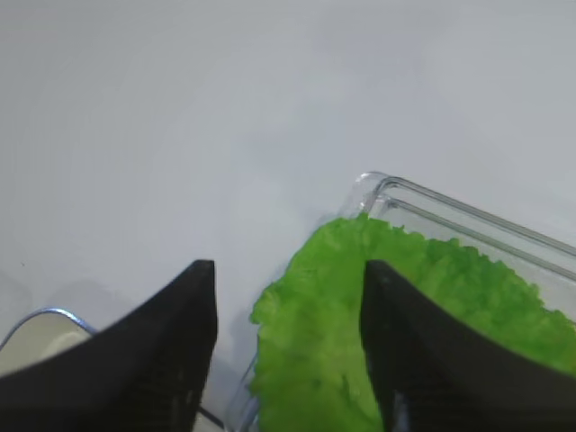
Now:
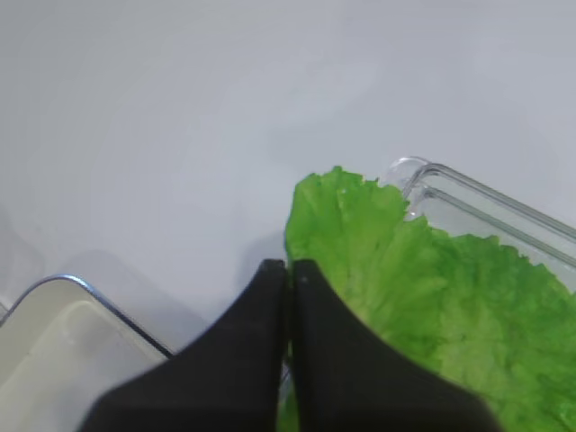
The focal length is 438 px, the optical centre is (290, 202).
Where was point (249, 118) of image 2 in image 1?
[224, 143]
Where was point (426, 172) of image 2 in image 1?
[386, 185]
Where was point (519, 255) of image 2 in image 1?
[480, 254]
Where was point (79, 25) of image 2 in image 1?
[54, 65]
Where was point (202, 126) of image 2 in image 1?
[178, 154]
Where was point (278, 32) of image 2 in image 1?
[246, 61]
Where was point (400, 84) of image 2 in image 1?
[363, 103]
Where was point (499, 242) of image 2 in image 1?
[460, 244]
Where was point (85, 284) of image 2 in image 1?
[72, 316]
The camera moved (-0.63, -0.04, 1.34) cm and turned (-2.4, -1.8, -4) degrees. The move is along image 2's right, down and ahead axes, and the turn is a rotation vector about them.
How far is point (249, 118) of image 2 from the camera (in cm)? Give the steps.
Same point in image 1: (224, 143)
Lens distortion: small
Corrected for the turn = (224, 143) rotated by (2.4, 1.8, 4) degrees = (243, 120)
Disparity in x = 243 − 249 = -6 px, too small to triangulate
Depth ≈ 30.6 cm
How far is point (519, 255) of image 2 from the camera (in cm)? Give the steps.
Same point in image 1: (480, 254)
Lens distortion: small
Corrected for the turn = (480, 254) rotated by (2.4, 1.8, 4) degrees = (492, 250)
Disparity in x = 492 − 519 = -27 px
Pixels from centre = 492 − 290 = 202 px
Depth = (focal length × move right − pixels from centre × move ahead) / disparity = (438 × (-0.63) − 202 × 1.34) / (-27) = (-275.94 − 270.68) / (-27) = -546.62 / (-27) = 20.2 cm
